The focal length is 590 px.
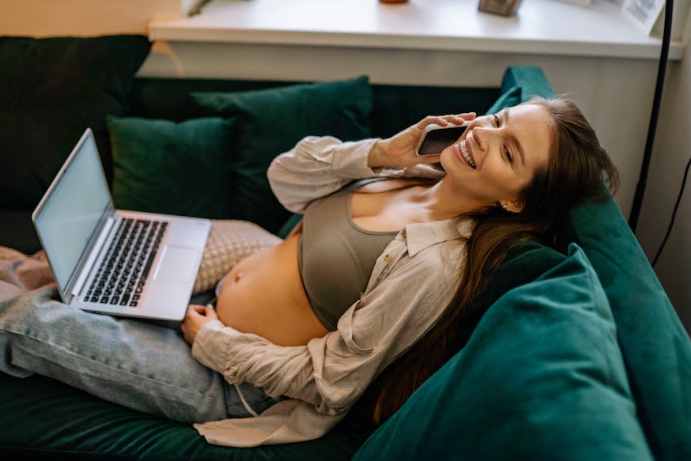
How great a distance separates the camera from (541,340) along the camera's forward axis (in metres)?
0.73

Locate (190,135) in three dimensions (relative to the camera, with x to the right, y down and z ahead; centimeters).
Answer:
(-45, -28, 173)

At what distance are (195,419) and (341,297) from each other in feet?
1.31

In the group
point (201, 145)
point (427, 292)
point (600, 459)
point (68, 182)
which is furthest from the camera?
point (201, 145)

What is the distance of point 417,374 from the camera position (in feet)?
3.77

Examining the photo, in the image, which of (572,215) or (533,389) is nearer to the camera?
(533,389)

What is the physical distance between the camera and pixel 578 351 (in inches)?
27.9

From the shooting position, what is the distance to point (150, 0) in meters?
1.87

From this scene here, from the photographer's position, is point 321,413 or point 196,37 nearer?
point 321,413

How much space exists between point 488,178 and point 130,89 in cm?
126

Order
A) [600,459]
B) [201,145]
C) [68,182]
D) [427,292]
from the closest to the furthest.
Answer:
[600,459], [427,292], [68,182], [201,145]

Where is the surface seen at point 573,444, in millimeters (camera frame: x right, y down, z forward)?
(237, 223, 616)

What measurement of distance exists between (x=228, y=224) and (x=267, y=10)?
2.53 feet

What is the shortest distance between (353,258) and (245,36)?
952mm

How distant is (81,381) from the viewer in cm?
119

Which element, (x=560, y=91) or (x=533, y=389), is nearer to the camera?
(x=533, y=389)

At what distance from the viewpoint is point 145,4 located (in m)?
1.88

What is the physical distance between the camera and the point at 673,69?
176cm

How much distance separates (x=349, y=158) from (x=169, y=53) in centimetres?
92

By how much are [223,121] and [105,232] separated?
0.48 m

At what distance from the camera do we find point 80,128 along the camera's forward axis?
1.79 metres

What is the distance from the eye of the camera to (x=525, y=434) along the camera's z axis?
2.14ft

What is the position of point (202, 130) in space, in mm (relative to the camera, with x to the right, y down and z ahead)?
(-421, -292, 1740)
